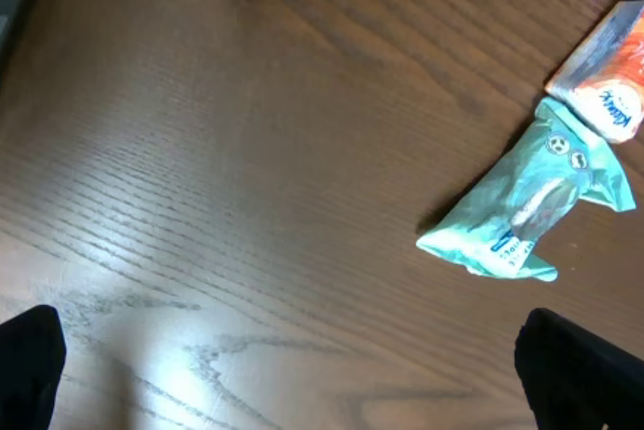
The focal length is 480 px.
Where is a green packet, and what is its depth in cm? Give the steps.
Pixel: (559, 167)
Endpoints: (482, 274), (602, 138)
Span in the image = sqrt((602 - 482)**2 + (274 - 138)**2) = 181 px
Actual span ~ 11.1 cm
Depth = focal length * actual span / span in the image = 480 * 11.1 / 181 = 29.4 cm
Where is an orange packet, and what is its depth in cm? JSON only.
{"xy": [634, 53], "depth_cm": 27.9}
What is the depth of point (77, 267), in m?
0.295
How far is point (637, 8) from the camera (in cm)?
28.4
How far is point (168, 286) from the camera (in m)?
0.305
